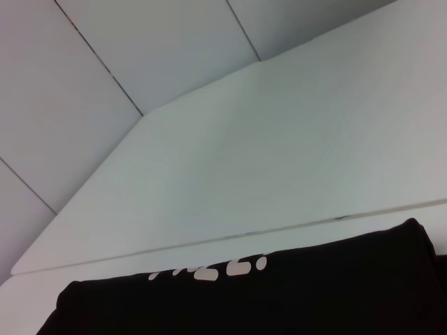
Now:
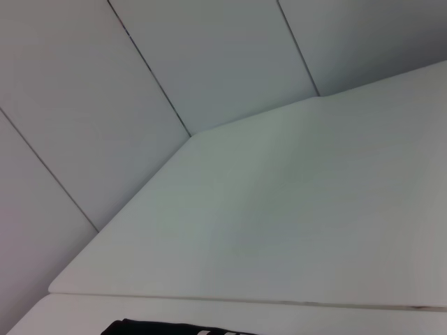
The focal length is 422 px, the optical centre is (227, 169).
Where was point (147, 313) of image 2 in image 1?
[106, 272]
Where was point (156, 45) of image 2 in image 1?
[97, 25]
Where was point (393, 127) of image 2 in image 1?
[324, 77]
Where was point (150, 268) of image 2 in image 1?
[107, 235]
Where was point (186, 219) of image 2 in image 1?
[140, 188]
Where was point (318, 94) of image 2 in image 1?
[259, 59]
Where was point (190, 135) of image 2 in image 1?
[142, 115]
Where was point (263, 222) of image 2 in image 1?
[210, 176]
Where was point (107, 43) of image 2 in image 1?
[46, 27]
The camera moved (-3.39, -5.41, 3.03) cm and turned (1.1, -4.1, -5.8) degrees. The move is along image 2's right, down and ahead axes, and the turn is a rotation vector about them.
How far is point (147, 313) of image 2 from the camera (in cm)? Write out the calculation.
Match in image 1: (106, 272)
Lens distortion: small
Without the rotation = (106, 272) rotated by (-1.1, 4.1, 5.8) degrees = (128, 268)
Parallax in y = 268 − 313 = -45 px
Pixels from centre = 268 − 169 = 99 px
Depth = (focal length × move down − pixels from centre × move ahead) / parallax = (422 × (-5.41) − 99 × 3.03) / (-45) = (-2283.02 − 299.97) / (-45) = -2582.99 / (-45) = 57.4 cm
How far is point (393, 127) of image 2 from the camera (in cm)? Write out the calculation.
Match in image 1: (324, 77)
Lens distortion: small
Without the rotation = (324, 77) rotated by (-1.1, 4.1, 5.8) degrees = (365, 96)
Parallax in y = 96 − 127 = -31 px
Pixels from centre = 96 − 169 = -73 px
Depth = (focal length × move down − pixels from centre × move ahead) / parallax = (422 × (-5.41) − (-73) × 3.03) / (-31) = (-2283.02 − (-221.19)) / (-31) = -2061.83 / (-31) = 66.5 cm
